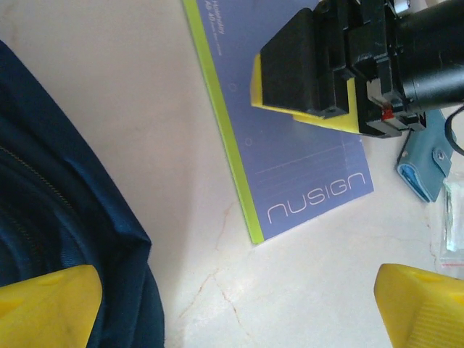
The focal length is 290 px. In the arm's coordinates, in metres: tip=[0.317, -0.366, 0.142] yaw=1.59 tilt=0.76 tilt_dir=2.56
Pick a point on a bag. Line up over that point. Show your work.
Bag: at (67, 217)
Going straight down, the gripper lands at: (155, 248)
Error right in the picture: about -0.053 m
Error up in the picture: about 0.021 m
Picture right, in the arm's axes = (cos(yaw), sin(yaw)) = (cos(1.59), sin(1.59)) = (-0.019, 1.000)
Picture up, in the arm's axes = (-sin(yaw), cos(yaw)) = (-1.000, -0.019)
Move = error right * picture right + error up * picture up = -0.053 * (-0.019, 1.000) + 0.021 * (-1.000, -0.019) = (-0.020, -0.053) m
Goal = tip + move = (0.317, -0.366) + (-0.020, -0.053) = (0.297, -0.419) m
Length of the move = sqrt((-0.020)^2 + (-0.053)^2) = 0.057 m
Lined up before moving (within 0.02 m)? 0.057 >= 0.02, so no
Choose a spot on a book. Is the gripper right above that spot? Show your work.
Book: at (295, 170)
Going straight down, the gripper lands at: (155, 248)
Error right in the picture: about 0.123 m
Error up in the picture: about 0.064 m
Picture right, in the arm's axes = (cos(yaw), sin(yaw)) = (cos(1.59), sin(1.59)) = (-0.019, 1.000)
Picture up, in the arm's axes = (-sin(yaw), cos(yaw)) = (-1.000, -0.019)
Move = error right * picture right + error up * picture up = 0.123 * (-0.019, 1.000) + 0.064 * (-1.000, -0.019) = (-0.066, 0.122) m
Goal = tip + move = (0.317, -0.366) + (-0.066, 0.122) = (0.251, -0.244) m
Length of the move = sqrt((-0.066)^2 + 0.122^2) = 0.139 m
Lined up (within 0.02 m)? 0.139 >= 0.02, so no
